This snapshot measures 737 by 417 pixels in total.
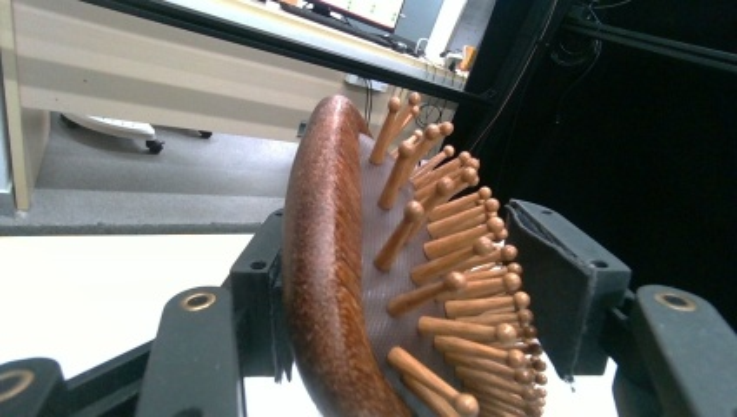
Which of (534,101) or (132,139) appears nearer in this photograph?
(534,101)

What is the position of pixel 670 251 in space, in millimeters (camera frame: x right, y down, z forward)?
(860, 121, 1070)

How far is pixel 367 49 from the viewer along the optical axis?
1.317m

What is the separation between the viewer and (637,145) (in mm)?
1138

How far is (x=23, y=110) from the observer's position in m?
1.013

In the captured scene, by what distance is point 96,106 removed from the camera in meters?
1.073

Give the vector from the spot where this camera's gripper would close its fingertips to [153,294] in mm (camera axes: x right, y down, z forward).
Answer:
(-158, 52, 146)

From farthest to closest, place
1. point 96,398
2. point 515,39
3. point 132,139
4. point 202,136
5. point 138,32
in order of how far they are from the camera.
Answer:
1. point 202,136
2. point 132,139
3. point 515,39
4. point 138,32
5. point 96,398

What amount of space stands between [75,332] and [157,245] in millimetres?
110

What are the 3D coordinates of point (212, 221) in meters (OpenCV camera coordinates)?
(-0.567, 0.046, 1.366)

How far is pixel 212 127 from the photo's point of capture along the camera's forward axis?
1.265 metres

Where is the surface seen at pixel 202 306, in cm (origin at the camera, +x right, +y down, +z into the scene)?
(-2.8, 1.6, 6.3)

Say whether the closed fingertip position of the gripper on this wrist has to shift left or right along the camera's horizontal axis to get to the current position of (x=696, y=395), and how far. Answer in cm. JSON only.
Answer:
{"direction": "right", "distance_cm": 3.1}

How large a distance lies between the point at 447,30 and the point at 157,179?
3643mm

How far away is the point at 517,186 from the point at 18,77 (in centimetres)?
159.6

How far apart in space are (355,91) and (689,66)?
1.000 meters

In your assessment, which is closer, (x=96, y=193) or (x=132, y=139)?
(x=96, y=193)

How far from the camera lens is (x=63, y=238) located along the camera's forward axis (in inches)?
11.54

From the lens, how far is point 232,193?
1.562 metres

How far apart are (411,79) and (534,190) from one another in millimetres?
668

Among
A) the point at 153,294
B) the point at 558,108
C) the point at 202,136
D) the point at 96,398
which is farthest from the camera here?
the point at 202,136

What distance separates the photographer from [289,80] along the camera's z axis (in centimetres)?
127.5

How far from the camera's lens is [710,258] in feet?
3.273

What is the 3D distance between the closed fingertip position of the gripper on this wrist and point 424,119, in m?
1.575

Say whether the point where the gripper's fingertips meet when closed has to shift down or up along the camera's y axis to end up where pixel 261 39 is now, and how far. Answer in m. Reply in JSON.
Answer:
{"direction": "up", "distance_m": 0.403}

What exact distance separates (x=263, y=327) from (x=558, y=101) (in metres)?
1.505

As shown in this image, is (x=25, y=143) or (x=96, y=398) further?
(x=25, y=143)
